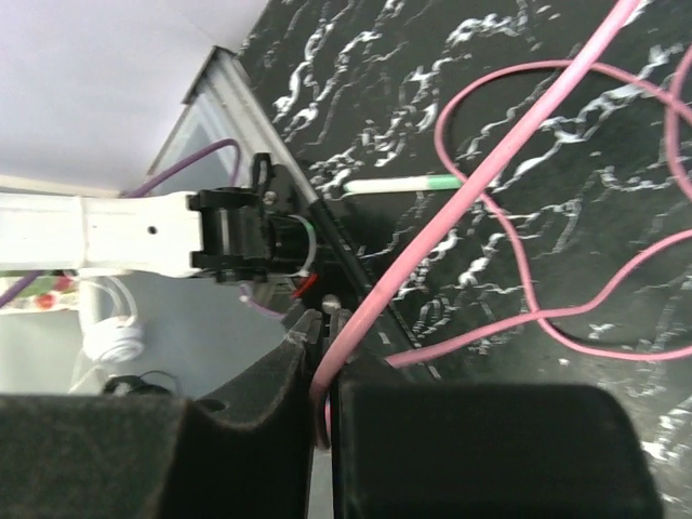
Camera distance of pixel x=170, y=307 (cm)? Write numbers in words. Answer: sixty-nine centimetres
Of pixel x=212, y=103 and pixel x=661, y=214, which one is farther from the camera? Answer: pixel x=212, y=103
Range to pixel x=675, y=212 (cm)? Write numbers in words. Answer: thirty centimetres
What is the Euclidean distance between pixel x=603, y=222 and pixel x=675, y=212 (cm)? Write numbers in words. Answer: four centimetres
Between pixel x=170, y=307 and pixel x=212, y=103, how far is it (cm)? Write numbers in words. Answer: thirty centimetres
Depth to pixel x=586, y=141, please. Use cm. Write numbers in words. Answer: thirty-four centimetres
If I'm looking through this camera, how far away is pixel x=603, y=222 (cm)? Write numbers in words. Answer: thirty-three centimetres
